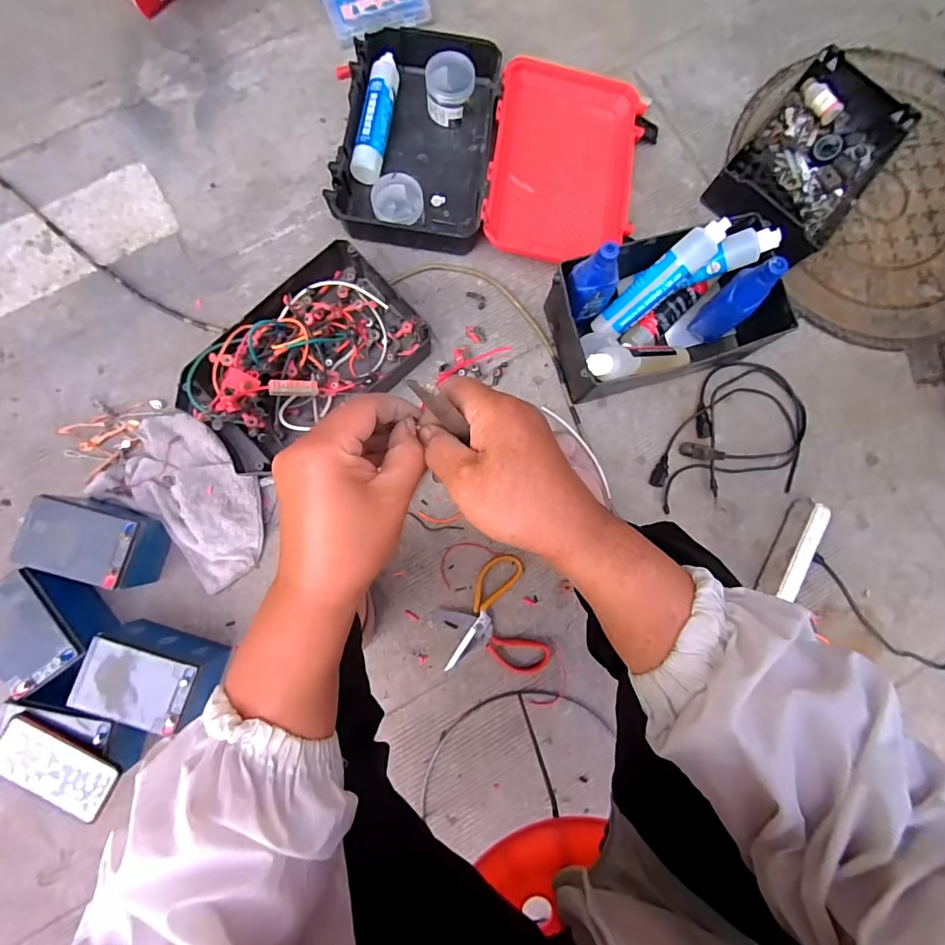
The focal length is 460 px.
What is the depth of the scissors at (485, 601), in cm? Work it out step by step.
Edge pixels: (510, 553), (510, 671)
Physical span across the view: about 18.9 cm
Span in the image = 671 - 553 = 118 px
Distance from the camera = focal length * physical span / span in the image = 460 * 18.9 / 118 = 73.7 cm
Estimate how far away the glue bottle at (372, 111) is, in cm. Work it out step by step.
Edge pixels: (391, 53), (361, 184)
Physical span across the view: about 23.7 cm
Span in the image = sqrt((391 - 361)^2 + (184 - 53)^2) = 134 px
Distance from the camera = focal length * physical span / span in the image = 460 * 23.7 / 134 = 81.4 cm
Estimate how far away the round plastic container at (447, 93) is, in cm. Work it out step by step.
Edge pixels: (443, 51), (449, 126)
Physical span across the view: about 13.4 cm
Span in the image = sqrt((449 - 443)^2 + (126 - 51)^2) = 75 px
Distance from the camera = focal length * physical span / span in the image = 460 * 13.4 / 75 = 82.2 cm
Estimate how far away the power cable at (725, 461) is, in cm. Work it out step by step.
Edge pixels: (649, 474), (796, 474)
Physical span across the view: about 24.7 cm
Span in the image = 796 - 649 = 147 px
Distance from the camera = focal length * physical span / span in the image = 460 * 24.7 / 147 = 77.3 cm
